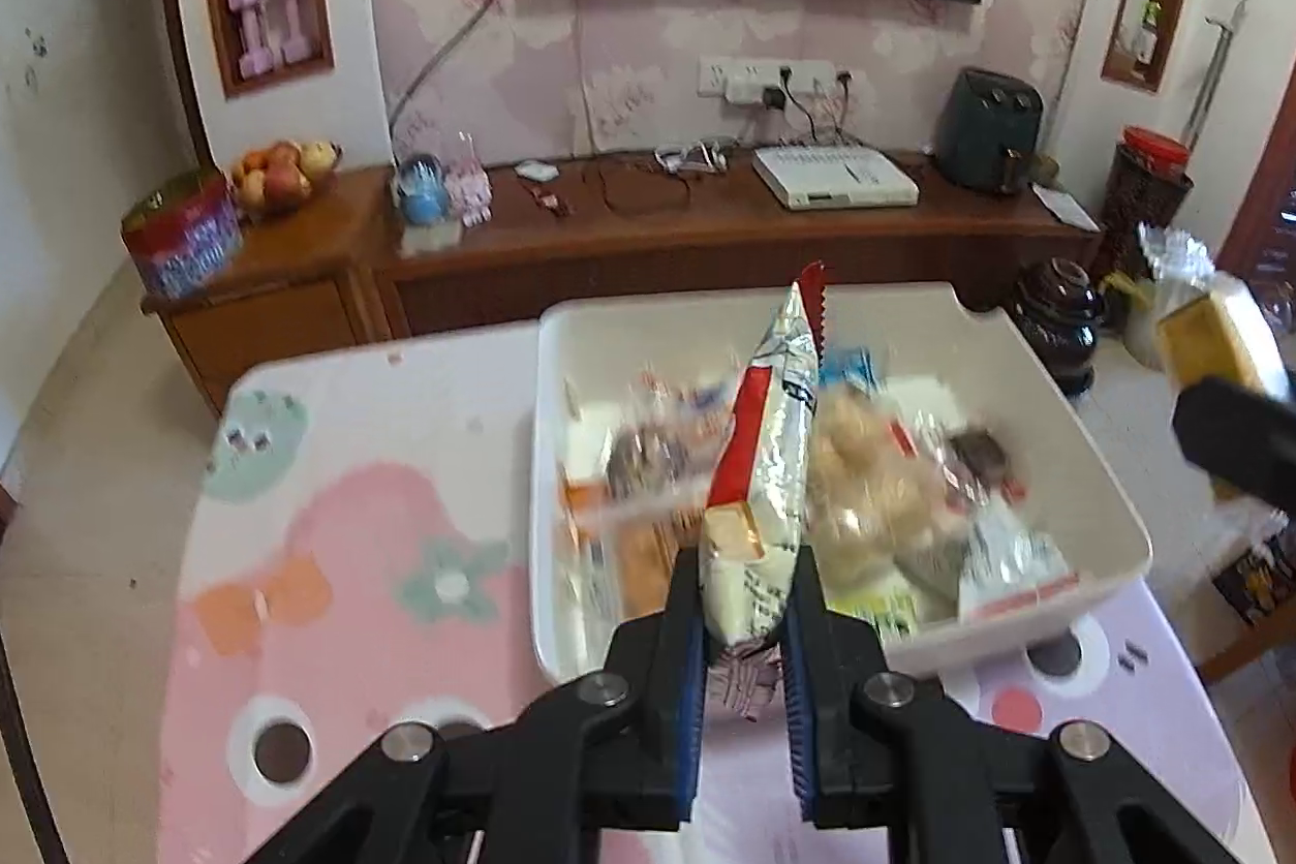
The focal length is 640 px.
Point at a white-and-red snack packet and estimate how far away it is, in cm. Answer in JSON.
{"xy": [756, 502], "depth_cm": 10.6}
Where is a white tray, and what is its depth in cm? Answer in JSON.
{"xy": [594, 344], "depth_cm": 40.3}
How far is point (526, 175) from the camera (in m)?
1.330
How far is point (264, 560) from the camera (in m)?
0.329
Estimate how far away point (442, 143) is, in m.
1.147
